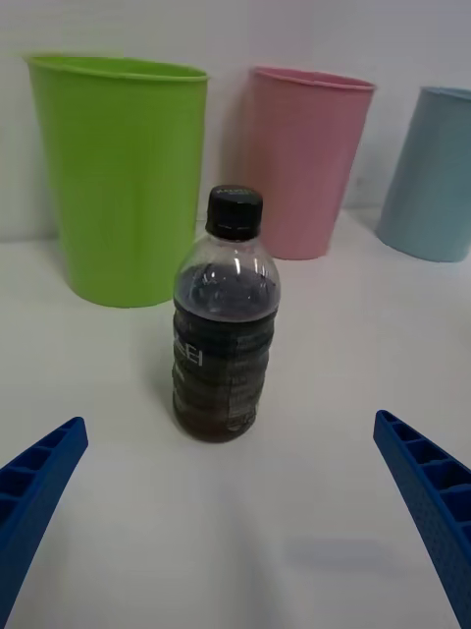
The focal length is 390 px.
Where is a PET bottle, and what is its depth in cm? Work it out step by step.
Pixel: (226, 324)
Endpoints: (173, 305), (274, 323)
Size in pixels = √((274 - 173)² + (323 - 305)²) = 103 px
Real size ≈ 6.4 cm
Distance from the camera = focal length · real size / size in pixels = 390 · 6.4 / 103 = 24.2 cm
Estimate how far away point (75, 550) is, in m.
0.220
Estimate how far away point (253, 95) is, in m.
0.461
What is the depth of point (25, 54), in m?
0.416
